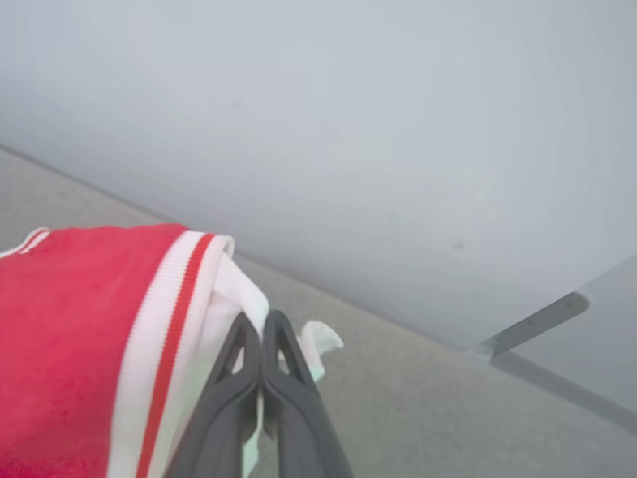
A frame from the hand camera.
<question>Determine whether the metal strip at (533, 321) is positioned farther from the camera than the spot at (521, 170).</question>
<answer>yes</answer>
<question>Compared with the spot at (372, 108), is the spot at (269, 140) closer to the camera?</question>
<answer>no</answer>
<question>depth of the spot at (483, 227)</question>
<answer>33.6cm</answer>
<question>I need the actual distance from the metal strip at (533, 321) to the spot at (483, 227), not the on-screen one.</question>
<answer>12.0cm</answer>
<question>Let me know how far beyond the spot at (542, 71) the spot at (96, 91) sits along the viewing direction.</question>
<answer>11.1cm</answer>
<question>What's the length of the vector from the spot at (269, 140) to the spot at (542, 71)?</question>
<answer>18.8cm</answer>
